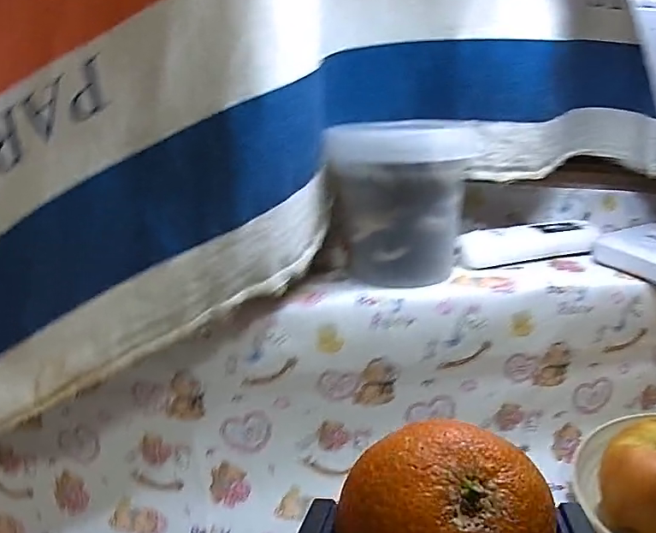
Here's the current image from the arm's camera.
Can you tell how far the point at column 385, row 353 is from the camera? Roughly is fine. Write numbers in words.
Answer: thirteen inches
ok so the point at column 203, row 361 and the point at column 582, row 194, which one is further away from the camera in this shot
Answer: the point at column 582, row 194
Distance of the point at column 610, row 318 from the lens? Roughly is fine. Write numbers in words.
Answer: fourteen inches
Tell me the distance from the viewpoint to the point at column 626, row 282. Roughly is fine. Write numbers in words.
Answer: fourteen inches
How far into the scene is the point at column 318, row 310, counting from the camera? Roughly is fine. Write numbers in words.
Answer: thirteen inches
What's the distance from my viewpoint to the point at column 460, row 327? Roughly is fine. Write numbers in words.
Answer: thirteen inches
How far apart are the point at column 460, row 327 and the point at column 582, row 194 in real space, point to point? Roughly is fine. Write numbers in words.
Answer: eight inches
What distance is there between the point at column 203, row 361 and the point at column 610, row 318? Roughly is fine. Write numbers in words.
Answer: eleven inches
